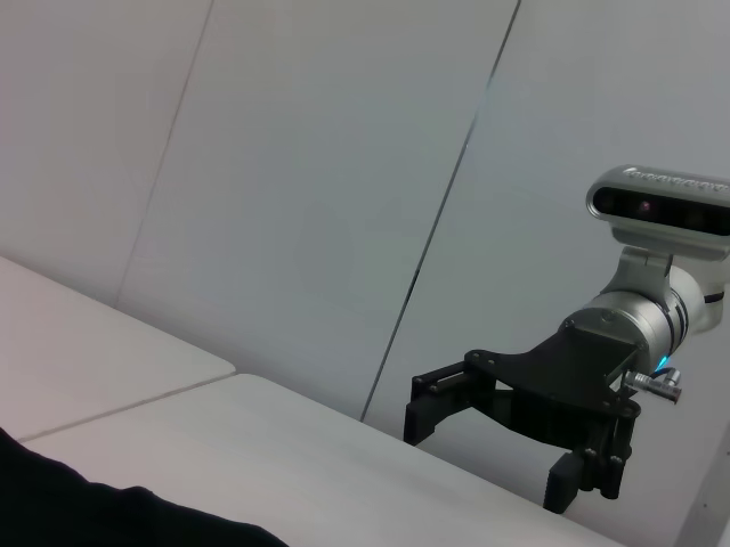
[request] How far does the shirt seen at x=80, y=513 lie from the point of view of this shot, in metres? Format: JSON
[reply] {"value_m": 0.448}
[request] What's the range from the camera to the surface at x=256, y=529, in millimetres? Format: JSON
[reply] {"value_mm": 498}
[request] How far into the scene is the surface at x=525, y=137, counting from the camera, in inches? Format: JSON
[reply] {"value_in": 31.9}
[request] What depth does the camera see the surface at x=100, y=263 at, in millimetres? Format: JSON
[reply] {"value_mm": 962}
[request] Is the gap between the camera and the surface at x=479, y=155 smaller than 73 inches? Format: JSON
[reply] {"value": true}
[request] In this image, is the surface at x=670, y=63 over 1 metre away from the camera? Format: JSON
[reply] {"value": false}
